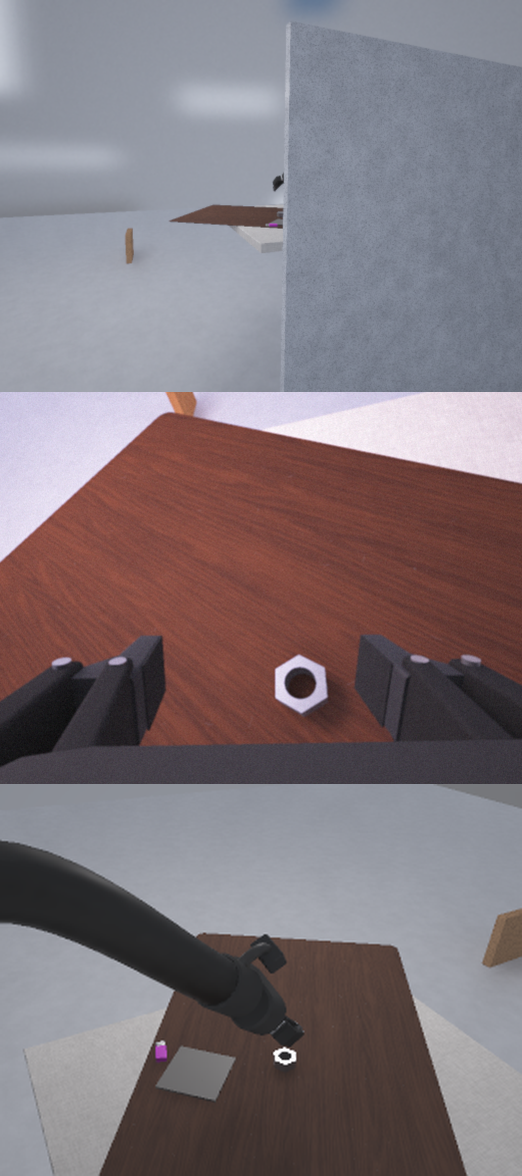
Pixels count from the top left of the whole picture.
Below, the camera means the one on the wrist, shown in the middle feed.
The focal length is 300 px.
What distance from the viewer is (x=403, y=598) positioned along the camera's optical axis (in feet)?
0.733

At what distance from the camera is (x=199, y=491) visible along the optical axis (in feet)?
1.128

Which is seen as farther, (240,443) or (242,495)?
(240,443)

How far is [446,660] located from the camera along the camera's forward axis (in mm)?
196

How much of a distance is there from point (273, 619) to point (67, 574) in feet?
0.815

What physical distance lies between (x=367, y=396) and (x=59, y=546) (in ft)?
5.271

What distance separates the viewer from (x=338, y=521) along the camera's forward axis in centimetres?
27.4

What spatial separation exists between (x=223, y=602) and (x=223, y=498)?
132 millimetres

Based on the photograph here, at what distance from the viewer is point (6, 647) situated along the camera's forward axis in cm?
29.2

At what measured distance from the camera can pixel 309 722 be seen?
0.195 metres

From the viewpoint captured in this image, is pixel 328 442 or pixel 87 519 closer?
pixel 328 442

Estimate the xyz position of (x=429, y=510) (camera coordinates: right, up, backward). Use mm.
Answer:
(138, 63, -257)

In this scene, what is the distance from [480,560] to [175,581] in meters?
0.246

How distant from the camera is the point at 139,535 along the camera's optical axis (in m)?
0.331

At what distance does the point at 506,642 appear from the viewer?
19.4cm

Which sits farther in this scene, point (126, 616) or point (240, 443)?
point (240, 443)

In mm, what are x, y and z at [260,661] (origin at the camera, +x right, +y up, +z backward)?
(-1, -56, -223)

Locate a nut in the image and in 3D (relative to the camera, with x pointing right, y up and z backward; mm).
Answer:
[290,674], at (19, -59, -203)
